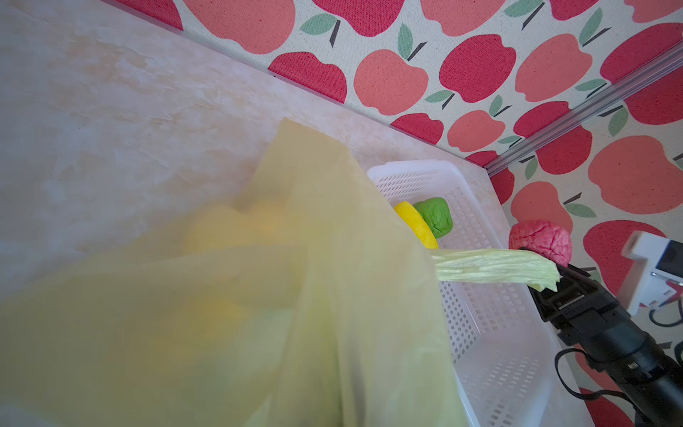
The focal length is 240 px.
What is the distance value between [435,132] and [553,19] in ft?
1.00

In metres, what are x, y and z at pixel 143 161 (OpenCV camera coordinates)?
(-0.234, -0.054, 0.289)

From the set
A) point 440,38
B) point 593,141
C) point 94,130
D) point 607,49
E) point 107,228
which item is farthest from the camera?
point 593,141

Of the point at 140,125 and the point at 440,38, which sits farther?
the point at 440,38

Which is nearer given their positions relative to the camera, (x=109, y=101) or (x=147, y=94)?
(x=109, y=101)

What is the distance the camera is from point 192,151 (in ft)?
1.07

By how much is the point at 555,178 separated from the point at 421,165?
0.58m

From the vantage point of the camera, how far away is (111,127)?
287 mm

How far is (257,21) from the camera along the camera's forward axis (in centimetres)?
42.7

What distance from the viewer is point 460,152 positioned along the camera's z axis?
0.79m

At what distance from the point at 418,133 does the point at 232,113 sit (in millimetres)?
517

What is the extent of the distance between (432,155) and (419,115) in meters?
0.11

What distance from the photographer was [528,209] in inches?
29.58

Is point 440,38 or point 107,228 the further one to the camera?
point 440,38

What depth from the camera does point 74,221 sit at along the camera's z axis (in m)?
0.23

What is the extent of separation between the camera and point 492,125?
70.3 centimetres

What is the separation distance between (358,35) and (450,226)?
1.271ft

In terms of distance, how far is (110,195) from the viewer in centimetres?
25.8

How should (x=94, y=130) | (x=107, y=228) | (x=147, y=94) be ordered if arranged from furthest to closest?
(x=147, y=94)
(x=94, y=130)
(x=107, y=228)

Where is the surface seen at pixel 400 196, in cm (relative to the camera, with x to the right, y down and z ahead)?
(11.9, -2.0, 44.8)

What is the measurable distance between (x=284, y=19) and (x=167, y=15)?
0.646ft

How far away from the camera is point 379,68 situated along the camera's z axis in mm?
526

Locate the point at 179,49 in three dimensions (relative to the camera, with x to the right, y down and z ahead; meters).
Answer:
(-0.252, -0.238, 0.383)
